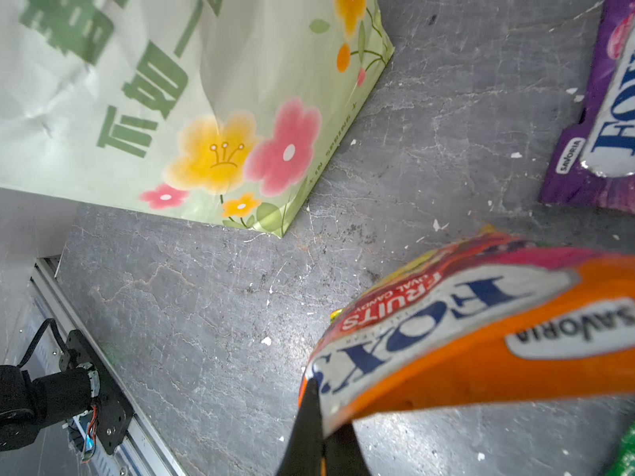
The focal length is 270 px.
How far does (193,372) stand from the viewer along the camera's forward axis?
0.339 m

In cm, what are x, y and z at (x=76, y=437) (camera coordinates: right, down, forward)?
(-37.9, 29.6, 43.3)

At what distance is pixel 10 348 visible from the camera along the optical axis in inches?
23.24

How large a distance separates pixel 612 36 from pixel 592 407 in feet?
0.751

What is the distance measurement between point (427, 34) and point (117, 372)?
56.9cm

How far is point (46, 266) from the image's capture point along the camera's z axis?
0.555 metres

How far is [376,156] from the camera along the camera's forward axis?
10.01 inches

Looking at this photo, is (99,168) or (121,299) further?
(121,299)

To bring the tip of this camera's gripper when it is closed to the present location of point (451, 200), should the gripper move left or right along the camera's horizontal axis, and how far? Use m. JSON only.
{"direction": "right", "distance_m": 0.111}

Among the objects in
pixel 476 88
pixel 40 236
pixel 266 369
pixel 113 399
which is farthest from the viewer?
pixel 40 236

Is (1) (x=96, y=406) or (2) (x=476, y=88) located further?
(1) (x=96, y=406)

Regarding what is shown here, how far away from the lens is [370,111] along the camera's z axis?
262 mm

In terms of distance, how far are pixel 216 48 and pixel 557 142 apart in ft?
0.763

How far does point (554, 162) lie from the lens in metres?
0.186

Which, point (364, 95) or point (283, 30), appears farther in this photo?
point (364, 95)

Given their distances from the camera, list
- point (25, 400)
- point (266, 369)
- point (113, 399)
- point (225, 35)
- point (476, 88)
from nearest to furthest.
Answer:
point (225, 35) < point (476, 88) < point (266, 369) < point (25, 400) < point (113, 399)

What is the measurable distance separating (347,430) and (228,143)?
0.142m

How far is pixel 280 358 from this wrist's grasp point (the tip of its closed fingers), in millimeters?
205

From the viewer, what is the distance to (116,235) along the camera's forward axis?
447mm

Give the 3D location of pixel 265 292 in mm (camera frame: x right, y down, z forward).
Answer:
(-58, 58, 300)

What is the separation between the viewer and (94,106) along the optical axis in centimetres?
10.8

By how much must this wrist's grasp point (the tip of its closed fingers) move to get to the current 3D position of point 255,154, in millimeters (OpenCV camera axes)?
(-42, -101, 78)

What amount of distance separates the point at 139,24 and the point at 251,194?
0.109m

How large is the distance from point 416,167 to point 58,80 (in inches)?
8.97

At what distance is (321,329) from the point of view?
265mm

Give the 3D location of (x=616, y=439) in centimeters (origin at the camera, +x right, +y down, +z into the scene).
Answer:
(19.1, 12.0, 16.3)

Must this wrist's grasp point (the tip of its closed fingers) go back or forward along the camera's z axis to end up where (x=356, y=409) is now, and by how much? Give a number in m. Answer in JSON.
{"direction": "back", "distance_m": 0.025}
